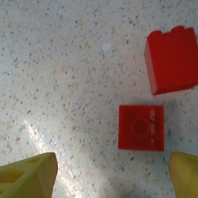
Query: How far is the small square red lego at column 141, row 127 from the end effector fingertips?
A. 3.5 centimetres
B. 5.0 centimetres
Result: A. 3.5 centimetres
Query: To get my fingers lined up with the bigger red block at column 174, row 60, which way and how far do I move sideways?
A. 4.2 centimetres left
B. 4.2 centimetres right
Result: B. 4.2 centimetres right
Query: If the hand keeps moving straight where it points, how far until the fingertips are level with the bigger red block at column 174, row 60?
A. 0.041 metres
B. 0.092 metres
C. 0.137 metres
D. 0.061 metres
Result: A. 0.041 metres
